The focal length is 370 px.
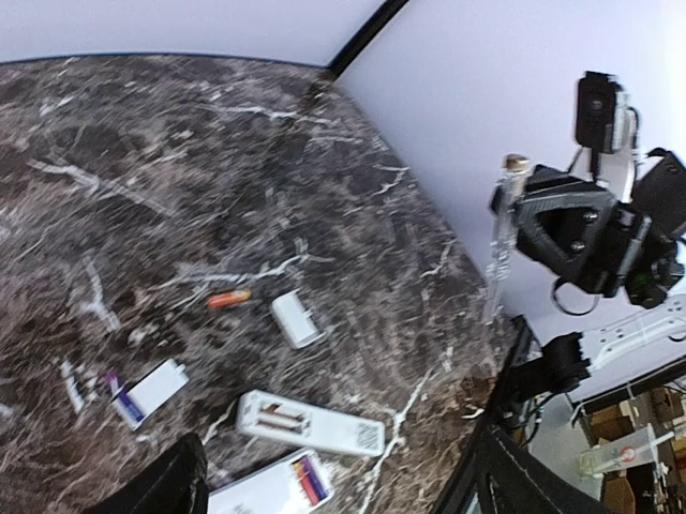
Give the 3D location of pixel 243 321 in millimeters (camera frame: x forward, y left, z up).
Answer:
(336, 85, -60)

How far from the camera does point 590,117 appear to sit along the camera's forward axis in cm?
19.3

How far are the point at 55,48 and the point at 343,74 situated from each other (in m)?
0.658

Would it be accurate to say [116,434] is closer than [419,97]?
Yes

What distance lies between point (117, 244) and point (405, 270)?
39.3 cm

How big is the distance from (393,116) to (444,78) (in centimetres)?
14.9

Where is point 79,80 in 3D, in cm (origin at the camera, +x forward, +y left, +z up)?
(33.5, 30.8, 21.5)

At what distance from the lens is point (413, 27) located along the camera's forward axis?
69.4 centimetres

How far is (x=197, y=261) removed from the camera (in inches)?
13.22

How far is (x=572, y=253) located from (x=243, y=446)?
287 millimetres

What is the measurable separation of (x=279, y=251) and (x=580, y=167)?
0.309m

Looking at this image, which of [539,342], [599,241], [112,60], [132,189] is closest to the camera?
[599,241]

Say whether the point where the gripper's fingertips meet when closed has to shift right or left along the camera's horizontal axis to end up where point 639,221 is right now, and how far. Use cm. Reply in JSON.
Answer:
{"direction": "right", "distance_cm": 19.7}

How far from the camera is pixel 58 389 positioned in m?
0.204

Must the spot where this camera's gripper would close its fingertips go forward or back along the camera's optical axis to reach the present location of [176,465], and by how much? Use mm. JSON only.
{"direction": "back", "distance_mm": 20}

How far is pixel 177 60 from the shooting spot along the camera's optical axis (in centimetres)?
46.1

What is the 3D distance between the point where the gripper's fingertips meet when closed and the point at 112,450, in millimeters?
218

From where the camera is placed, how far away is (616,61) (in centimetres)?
47.5

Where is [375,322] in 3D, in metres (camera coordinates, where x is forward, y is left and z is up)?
(0.445, -0.051, -0.079)

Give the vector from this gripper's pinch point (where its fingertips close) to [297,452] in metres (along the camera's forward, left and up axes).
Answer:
(0.198, 0.034, -0.116)

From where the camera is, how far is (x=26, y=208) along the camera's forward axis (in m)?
0.243

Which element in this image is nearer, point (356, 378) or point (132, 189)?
point (132, 189)

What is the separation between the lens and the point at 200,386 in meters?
0.280

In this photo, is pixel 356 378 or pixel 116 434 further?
pixel 356 378

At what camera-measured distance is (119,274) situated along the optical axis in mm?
280

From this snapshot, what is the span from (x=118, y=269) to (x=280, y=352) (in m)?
0.170

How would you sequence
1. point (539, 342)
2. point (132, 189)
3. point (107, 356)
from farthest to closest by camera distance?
1. point (539, 342)
2. point (132, 189)
3. point (107, 356)
